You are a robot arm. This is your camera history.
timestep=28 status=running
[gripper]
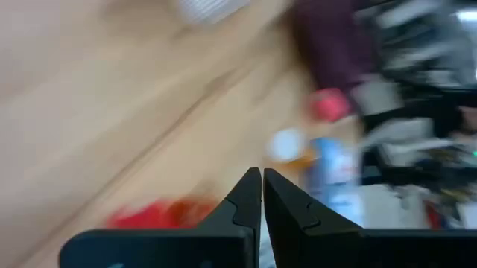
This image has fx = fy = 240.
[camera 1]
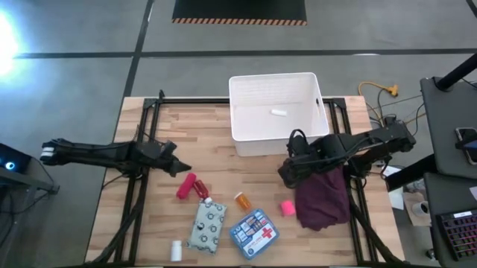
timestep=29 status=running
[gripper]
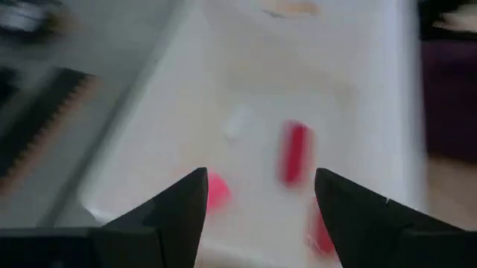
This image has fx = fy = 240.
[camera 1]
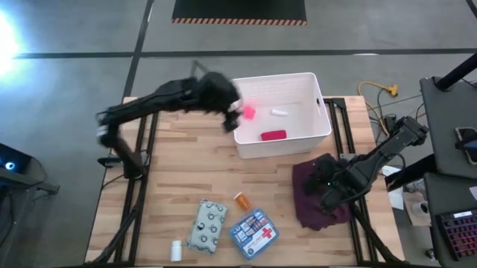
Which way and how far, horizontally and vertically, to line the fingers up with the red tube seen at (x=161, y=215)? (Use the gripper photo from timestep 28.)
left 7.0 centimeters, then down 6.2 centimeters
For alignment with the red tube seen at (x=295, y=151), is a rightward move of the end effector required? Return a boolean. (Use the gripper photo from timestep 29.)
true
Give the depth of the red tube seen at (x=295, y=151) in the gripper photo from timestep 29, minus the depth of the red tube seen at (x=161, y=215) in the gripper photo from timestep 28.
28.3 centimeters
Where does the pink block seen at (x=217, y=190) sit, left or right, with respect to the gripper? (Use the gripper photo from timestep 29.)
left
